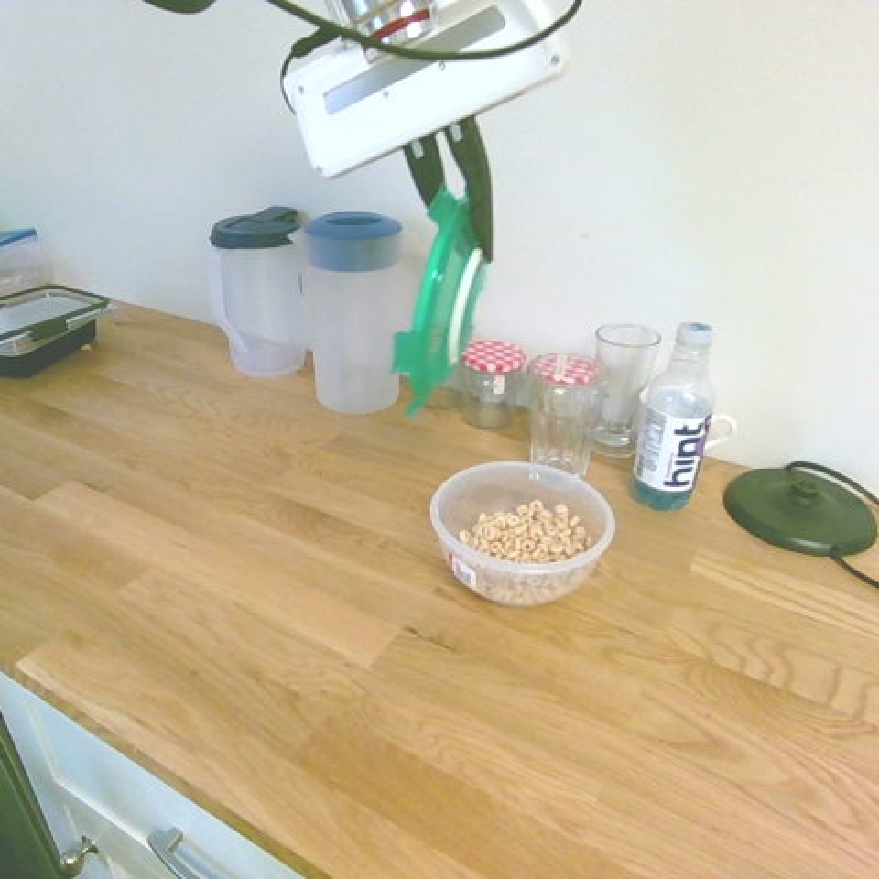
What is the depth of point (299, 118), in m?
0.53
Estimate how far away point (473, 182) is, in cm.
50.8
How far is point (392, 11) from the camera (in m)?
0.46
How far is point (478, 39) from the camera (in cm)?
46.2
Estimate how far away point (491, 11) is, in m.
0.46
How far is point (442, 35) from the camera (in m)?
0.47
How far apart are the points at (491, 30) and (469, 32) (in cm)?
1.6
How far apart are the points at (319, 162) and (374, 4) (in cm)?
11.7
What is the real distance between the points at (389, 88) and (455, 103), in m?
0.05
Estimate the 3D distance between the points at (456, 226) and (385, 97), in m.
0.10
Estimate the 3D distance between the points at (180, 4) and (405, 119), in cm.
16.0
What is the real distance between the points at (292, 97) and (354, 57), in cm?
5.8
